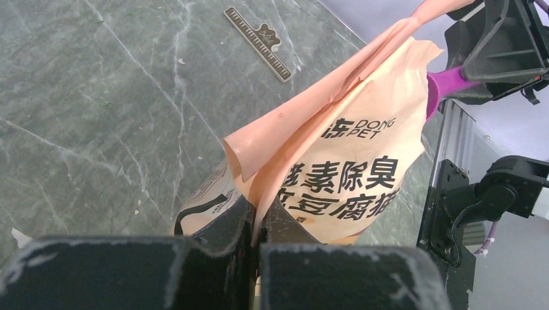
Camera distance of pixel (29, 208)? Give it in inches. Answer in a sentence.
The distance from the camera to pixel (29, 208) is 10.2 inches.

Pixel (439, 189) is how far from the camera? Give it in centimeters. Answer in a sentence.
The camera is separated from pixel (439, 189) by 51.6 centimeters.

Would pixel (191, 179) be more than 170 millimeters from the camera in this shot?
Yes.

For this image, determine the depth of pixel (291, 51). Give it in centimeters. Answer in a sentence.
The camera sees pixel (291, 51) at a depth of 49.1 centimeters.

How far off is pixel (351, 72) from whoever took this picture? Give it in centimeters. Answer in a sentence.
The camera is separated from pixel (351, 72) by 11.5 centimeters.

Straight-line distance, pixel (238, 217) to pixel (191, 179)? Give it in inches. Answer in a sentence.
distance from pixel (238, 217) to pixel (191, 179) is roughly 9.9 inches

